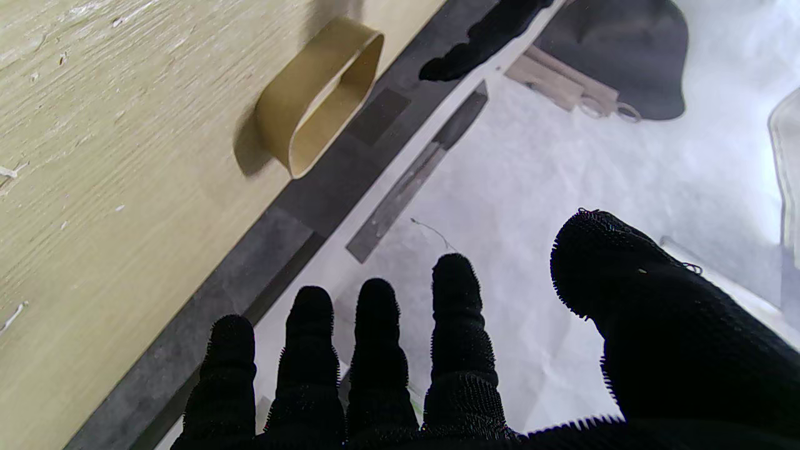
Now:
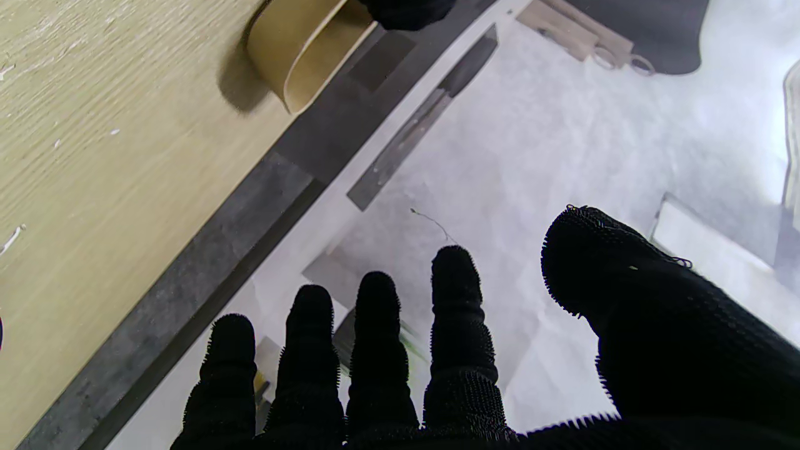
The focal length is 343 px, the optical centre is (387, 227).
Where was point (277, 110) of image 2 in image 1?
[278, 173]
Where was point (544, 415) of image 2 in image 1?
out of view
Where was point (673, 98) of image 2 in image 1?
[661, 143]
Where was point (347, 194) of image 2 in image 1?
[346, 246]
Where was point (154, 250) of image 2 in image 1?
[154, 311]
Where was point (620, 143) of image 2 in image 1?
[614, 188]
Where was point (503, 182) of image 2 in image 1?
[500, 230]
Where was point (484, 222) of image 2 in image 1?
[483, 271]
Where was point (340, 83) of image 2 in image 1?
[339, 139]
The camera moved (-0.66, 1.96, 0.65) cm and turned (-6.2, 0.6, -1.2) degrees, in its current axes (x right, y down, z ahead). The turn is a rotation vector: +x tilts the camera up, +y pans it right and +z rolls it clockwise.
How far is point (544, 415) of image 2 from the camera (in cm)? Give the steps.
In image 1: out of view, so can't triangulate
Estimated depth ≈ 40.8 cm
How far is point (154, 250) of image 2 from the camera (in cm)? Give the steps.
In image 1: (154, 311)
Lens distortion: small
Corrected for the turn = (154, 311) rotated by (6.2, -0.6, 1.2) degrees = (152, 268)
Shift in y = 268 − 250 = 18 px
Pixels from centre = 268 − 227 = 41 px
Depth = (focal length × move down − pixels from centre × move ahead) ÷ shift = (343 × 1.96 − 41 × 0.65) ÷ 18 = (672.28 − 26.65) ÷ 18 = 645.63 ÷ 18 = 35.9 cm
